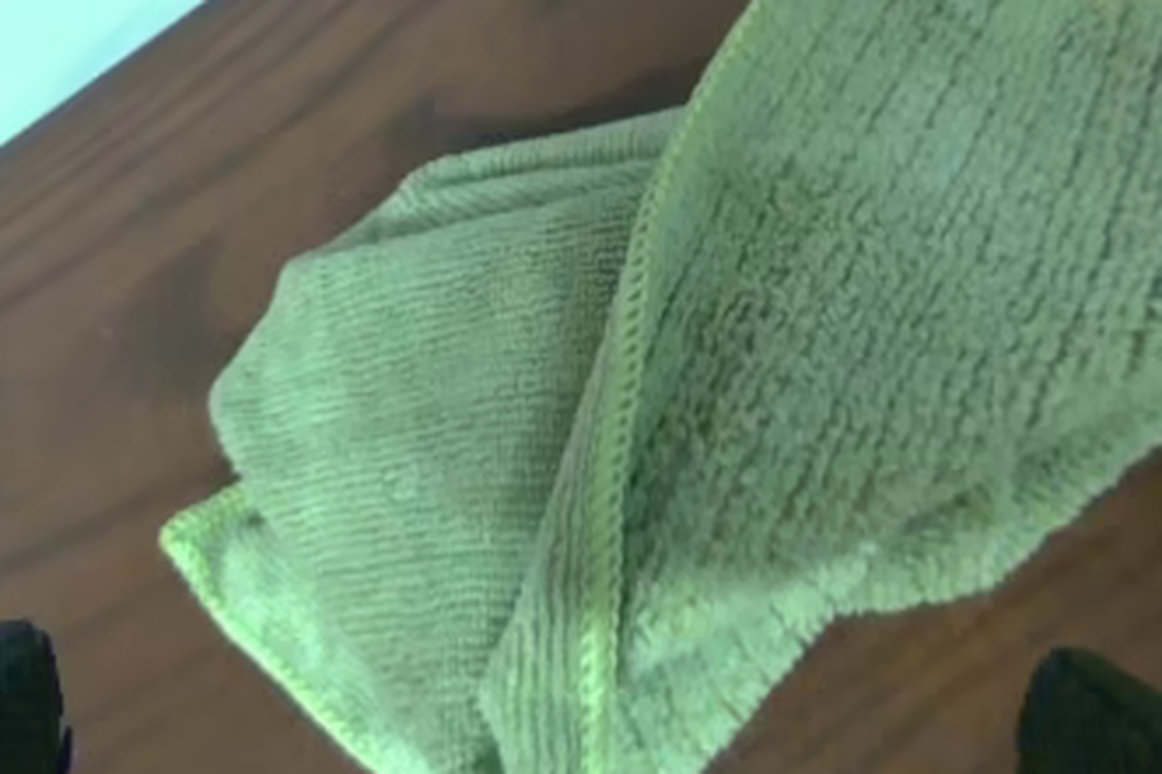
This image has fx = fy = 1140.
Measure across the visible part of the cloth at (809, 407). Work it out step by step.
Real size ≈ 9.4 cm
Edges: (594, 130), (957, 597)
Size in the image = √((957 − 594)² + (597 − 130)²) = 591 px
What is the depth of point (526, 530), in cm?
15.8
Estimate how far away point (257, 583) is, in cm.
21.4
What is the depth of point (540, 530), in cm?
15.2
